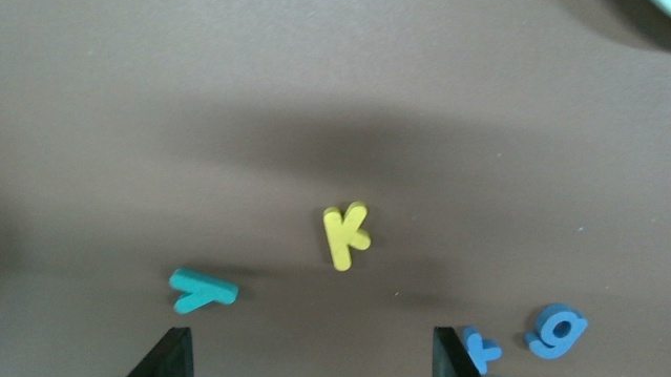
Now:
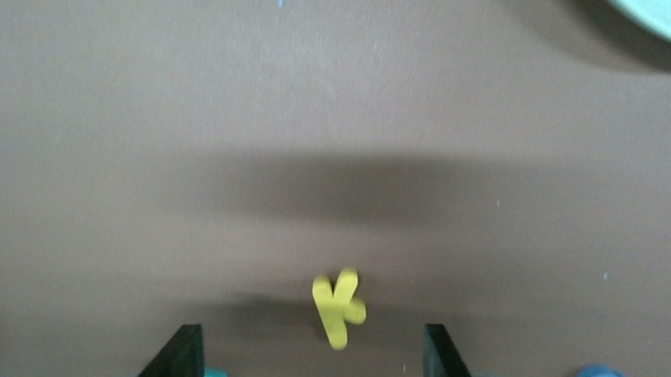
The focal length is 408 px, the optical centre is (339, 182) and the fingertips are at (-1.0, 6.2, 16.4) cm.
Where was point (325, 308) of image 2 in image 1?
[334, 234]
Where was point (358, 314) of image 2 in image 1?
[363, 242]
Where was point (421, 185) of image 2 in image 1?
[430, 136]
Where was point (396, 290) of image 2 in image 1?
[398, 224]
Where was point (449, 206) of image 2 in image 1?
[455, 155]
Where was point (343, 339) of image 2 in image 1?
[347, 263]
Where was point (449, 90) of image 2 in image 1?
[470, 46]
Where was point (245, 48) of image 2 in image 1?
out of view
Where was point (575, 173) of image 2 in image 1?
[570, 136]
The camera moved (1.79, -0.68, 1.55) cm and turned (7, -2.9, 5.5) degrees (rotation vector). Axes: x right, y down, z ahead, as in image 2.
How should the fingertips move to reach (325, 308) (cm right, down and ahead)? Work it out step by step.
Match in image 1: (334, 234)
Lens distortion: small
With the camera's turn undone = (334, 234) rotated by (-7, 2.9, -5.5) degrees = (362, 285)
Shift in x = 362 - 325 = 37 px
Pixels from centre = 362 - 339 = 23 px
Depth = (focal length * move right - pixels from centre * move ahead) / shift = (408 * 1.79 - 23 * 1.55) / 37 = (730.32 - 35.65) / 37 = 694.67 / 37 = 18.8 cm
Right of the camera = (x - centre x) * depth / focal length = (325 - 339) * 18.8 / 408 = -0.6 cm
Down from the camera = (y - centre y) * depth / focal length = (308 - 182) * 18.8 / 408 = 5.8 cm
Offset = (right, down, depth) - fingertips = (-0.6, 5.8, 18.8) - (-1.0, 6.2, 16.4) = (0.4, -0.4, 2.4) cm
If I closed now, would that point be between the fingertips? no
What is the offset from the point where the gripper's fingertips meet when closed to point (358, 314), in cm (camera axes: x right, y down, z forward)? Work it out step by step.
Match in image 1: (363, 242)
Lens distortion: small
With the camera's turn undone = (363, 242) rotated by (-7, 2.9, -5.5) degrees = (393, 291)
Shift in x = 393 - 358 = 35 px
Pixels from centre = 393 - 339 = 54 px
Depth = (focal length * move right - pixels from centre * move ahead) / shift = (408 * 1.79 - 54 * 1.55) / 35 = (730.32 - 83.7) / 35 = 646.62 / 35 = 18.5 cm
Right of the camera = (x - centre x) * depth / focal length = (358 - 339) * 18.5 / 408 = 0.9 cm
Down from the camera = (y - centre y) * depth / focal length = (314 - 182) * 18.5 / 408 = 6.0 cm
Offset = (right, down, depth) - fingertips = (0.9, 6.0, 18.5) - (-1.0, 6.2, 16.4) = (1.9, -0.2, 2.1) cm
If I closed now, would that point be between the fingertips? no
